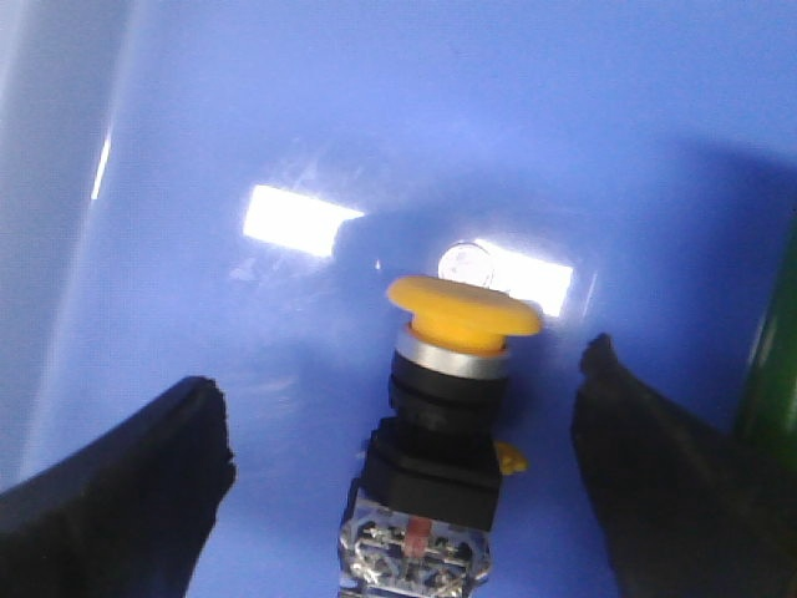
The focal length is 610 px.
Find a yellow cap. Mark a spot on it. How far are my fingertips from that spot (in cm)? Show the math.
Where the fingertips would meet: at (397, 448), depth: about 11.6 cm
Yellow cap: at (463, 318), depth: about 13.6 cm
Forward = object depth - fingertip depth = 13.6 - 11.6 = 2.0 cm
Right of the fingertips: about 1.5 cm
Down from the fingertips: about -2.3 cm
Total distance = sqrt(forward^2 + right^2 + down^2) = sqrt(2.0^2 + 1.5^2 + (-2.3)^2) = 3.4 cm
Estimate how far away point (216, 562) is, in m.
0.179
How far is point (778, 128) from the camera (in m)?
0.163
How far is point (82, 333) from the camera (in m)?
0.173
